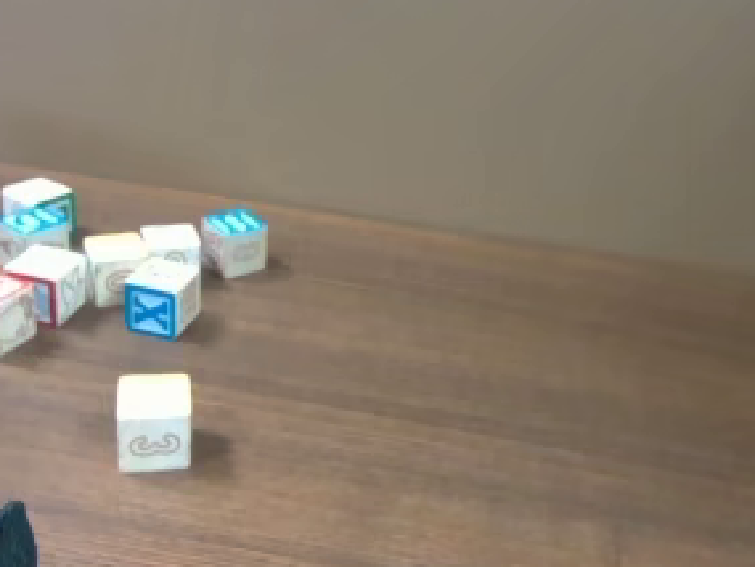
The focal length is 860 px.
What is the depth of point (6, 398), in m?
0.40
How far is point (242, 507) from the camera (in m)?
0.36
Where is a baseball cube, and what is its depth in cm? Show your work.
Location: (49, 268)
Endpoints: (32, 247), (76, 308)
Size in the image = √((76 - 32)² + (308 - 247)²) = 75 px
Real size ≈ 4.1 cm
Distance = focal length × real size / size in the image = 860 × 4.1 / 75 = 47.0 cm
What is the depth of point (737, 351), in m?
0.54
